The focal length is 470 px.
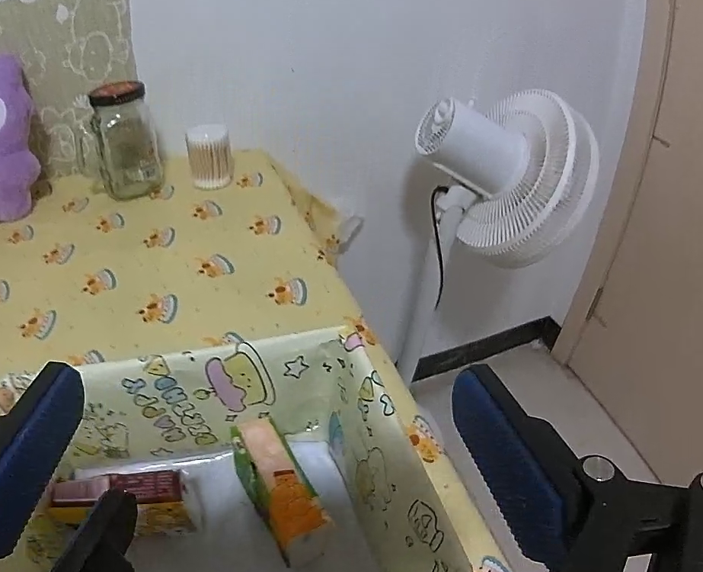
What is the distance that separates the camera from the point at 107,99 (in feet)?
1.506

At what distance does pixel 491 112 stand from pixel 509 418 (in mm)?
727

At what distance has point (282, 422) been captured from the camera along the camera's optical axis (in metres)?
0.270

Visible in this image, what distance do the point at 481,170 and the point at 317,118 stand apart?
26.6 centimetres

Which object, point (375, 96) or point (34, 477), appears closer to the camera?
point (34, 477)

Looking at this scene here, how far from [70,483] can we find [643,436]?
1.365 meters

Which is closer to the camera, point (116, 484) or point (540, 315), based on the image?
point (116, 484)

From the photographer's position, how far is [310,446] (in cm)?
28.6

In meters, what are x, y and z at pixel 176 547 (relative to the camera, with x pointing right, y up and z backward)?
(-0.091, -0.152, -0.224)

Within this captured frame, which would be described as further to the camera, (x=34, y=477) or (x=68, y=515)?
(x=68, y=515)

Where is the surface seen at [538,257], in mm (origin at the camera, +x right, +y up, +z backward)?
(279, 36, -658)

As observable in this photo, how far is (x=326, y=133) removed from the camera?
72.3 centimetres

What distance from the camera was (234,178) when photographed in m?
0.592

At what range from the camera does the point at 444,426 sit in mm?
1209

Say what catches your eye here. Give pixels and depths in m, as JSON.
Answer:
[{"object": "open paper-wrapped box", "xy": [194, 385], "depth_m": 0.232}, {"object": "table", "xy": [118, 263], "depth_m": 0.436}]

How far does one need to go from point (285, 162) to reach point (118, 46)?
31.8 centimetres

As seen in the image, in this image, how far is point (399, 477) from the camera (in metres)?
0.194

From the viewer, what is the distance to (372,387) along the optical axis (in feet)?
0.729
